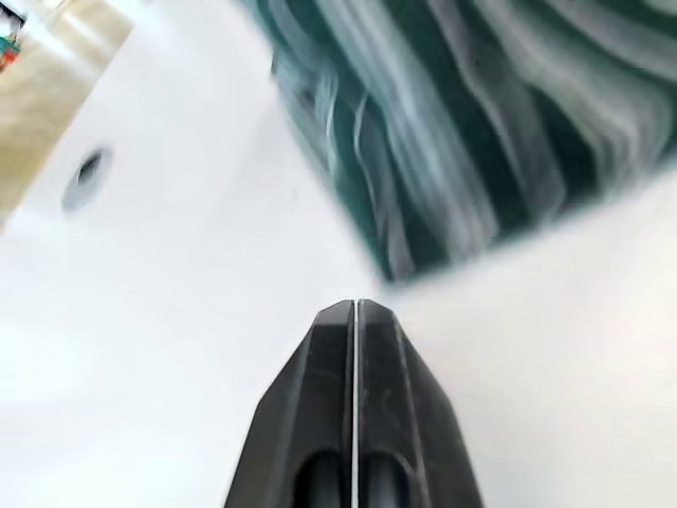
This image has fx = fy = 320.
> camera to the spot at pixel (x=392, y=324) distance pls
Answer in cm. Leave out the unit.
7.5
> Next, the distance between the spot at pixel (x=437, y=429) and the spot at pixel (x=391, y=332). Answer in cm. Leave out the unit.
2.2
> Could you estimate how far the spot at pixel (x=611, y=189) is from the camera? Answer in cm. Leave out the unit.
10.4
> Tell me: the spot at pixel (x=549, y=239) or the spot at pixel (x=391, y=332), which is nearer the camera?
spot at pixel (x=391, y=332)
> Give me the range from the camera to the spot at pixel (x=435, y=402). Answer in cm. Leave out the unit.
6.0
